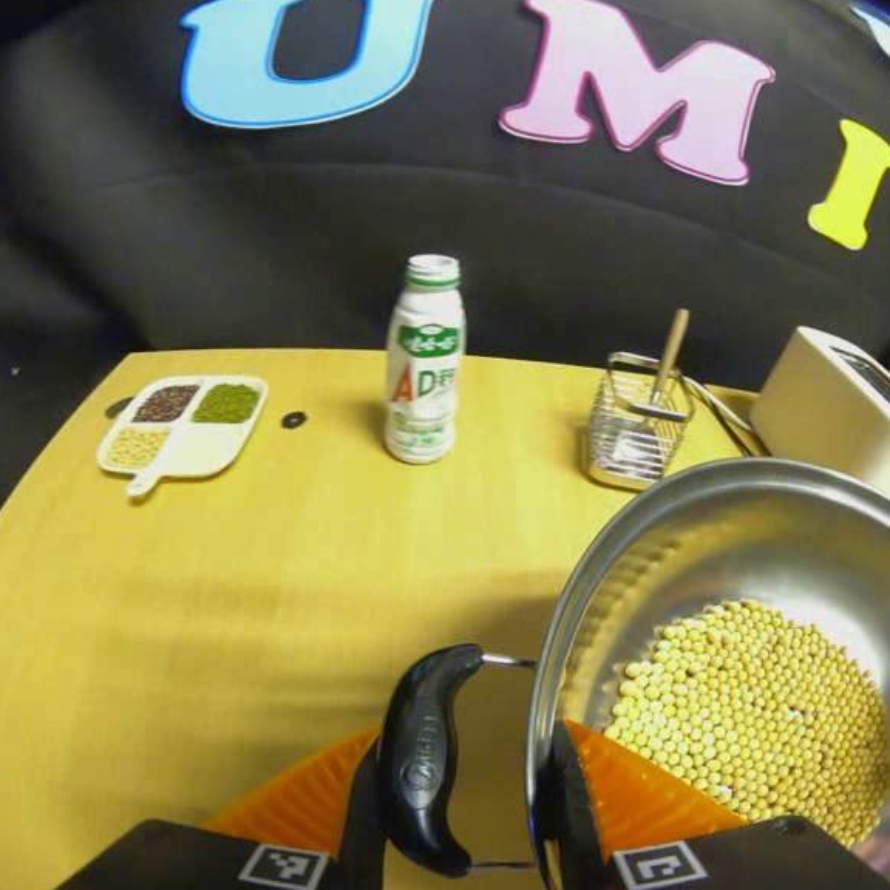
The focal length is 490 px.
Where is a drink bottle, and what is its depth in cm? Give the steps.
Pixel: (424, 366)
Edge pixels: (387, 356), (461, 361)
Apparent span = sqrt((461 - 387)^2 + (361 - 356)^2) = 74 px
Actual span: about 6.0 cm
Depth = focal length * actual span / apparent span = 490 * 6.0 / 74 = 39.7 cm
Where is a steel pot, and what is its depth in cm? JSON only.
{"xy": [793, 557], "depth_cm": 22.7}
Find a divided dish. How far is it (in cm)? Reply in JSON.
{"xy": [181, 424], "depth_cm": 43.4}
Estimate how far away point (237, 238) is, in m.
0.506
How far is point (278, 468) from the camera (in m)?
0.436
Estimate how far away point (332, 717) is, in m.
0.277
